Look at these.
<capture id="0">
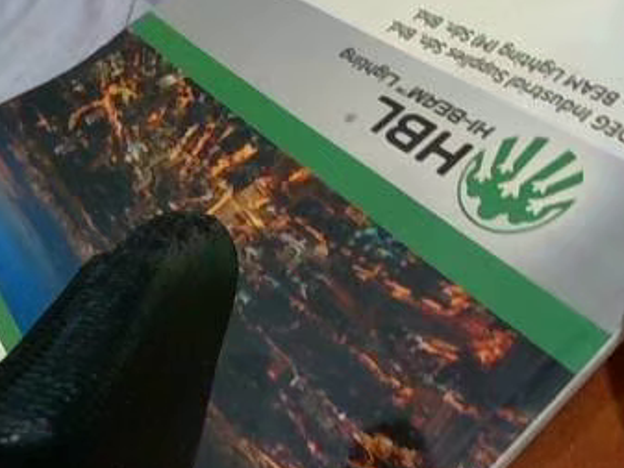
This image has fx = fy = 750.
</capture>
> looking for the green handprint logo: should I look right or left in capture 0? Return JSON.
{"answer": "right"}
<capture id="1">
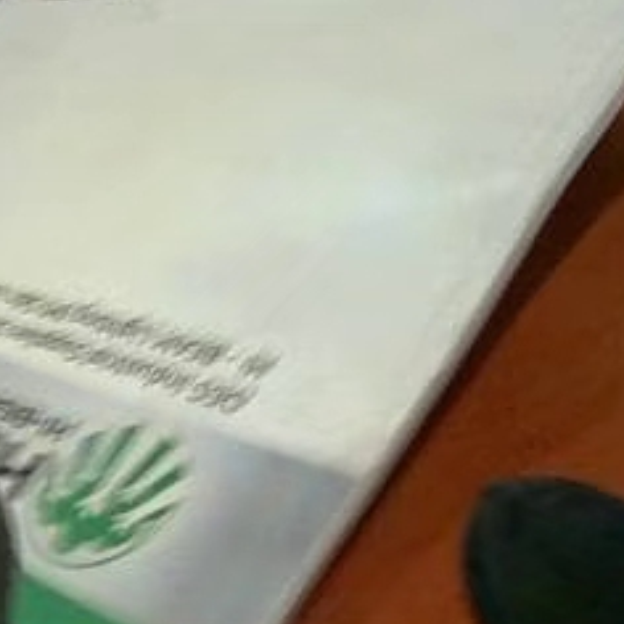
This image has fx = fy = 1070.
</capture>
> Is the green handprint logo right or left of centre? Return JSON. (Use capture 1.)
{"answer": "left"}
